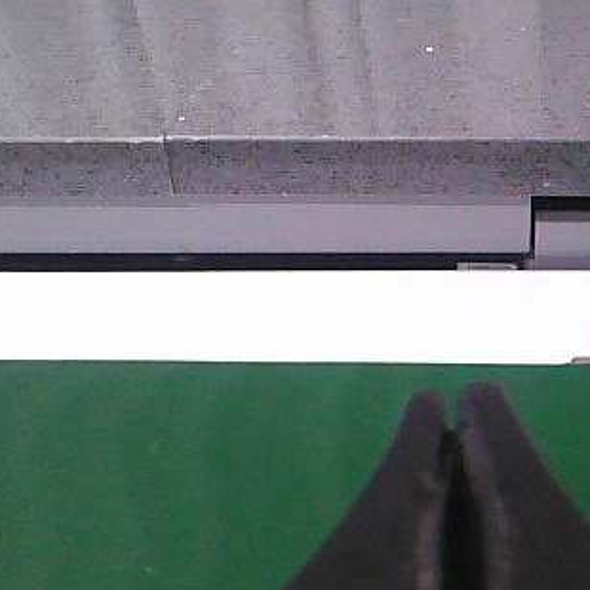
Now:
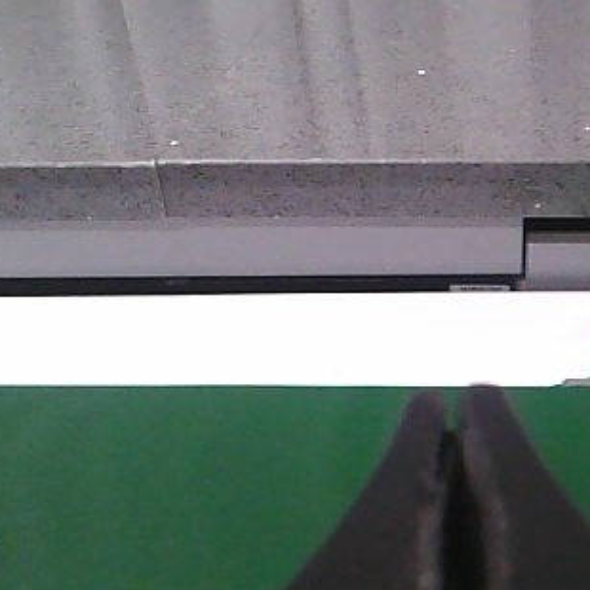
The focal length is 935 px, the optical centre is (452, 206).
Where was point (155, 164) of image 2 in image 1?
[162, 140]
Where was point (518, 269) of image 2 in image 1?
[526, 247]
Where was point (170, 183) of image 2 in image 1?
[178, 159]
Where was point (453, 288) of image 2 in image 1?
[461, 266]
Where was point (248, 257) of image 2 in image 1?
[255, 235]
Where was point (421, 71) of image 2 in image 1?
[430, 48]
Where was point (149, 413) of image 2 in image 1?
[156, 388]
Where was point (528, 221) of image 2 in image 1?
[536, 200]
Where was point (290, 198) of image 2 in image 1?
[297, 175]
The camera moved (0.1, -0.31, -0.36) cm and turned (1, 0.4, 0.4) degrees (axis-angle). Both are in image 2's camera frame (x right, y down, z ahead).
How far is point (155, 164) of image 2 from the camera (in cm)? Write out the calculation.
In image 1: (162, 140)
Lens distortion: small
Without the rotation = (162, 140) rotated by (-1, -0.4, -0.4) degrees = (155, 158)
Shift in y = 158 - 164 = -6 px, too small to triangulate
Depth by eye ≈ 56.5 cm
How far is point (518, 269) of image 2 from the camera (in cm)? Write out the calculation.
In image 1: (526, 247)
Lens distortion: small
Without the rotation = (526, 247) rotated by (-1, -0.4, -0.4) degrees = (520, 263)
Shift in y = 263 - 269 = -6 px, too small to triangulate
Depth by eye ≈ 61.1 cm
